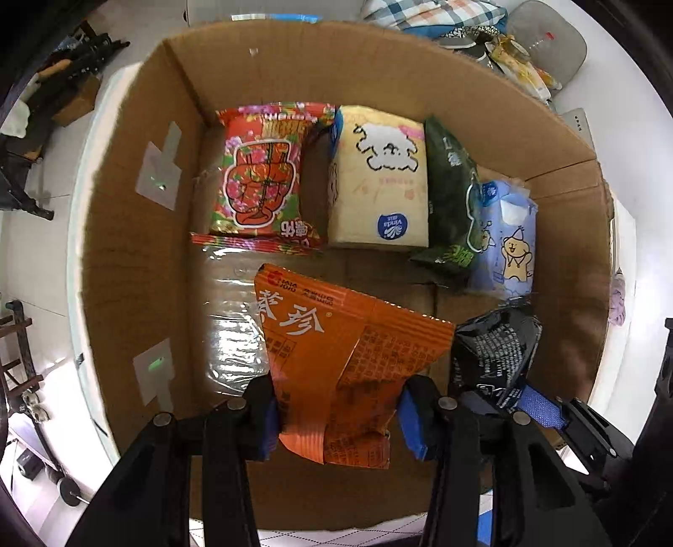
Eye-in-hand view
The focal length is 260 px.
pixel of the red packet: column 261, row 177
true distance the surface at column 539, row 179 to the surface at column 167, row 147: 32 centimeters
dark green packet (x, y): column 450, row 197
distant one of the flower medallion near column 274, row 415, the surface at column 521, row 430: flower medallion not visible
the orange packet near column 345, row 358 range from camera: 8 centimeters
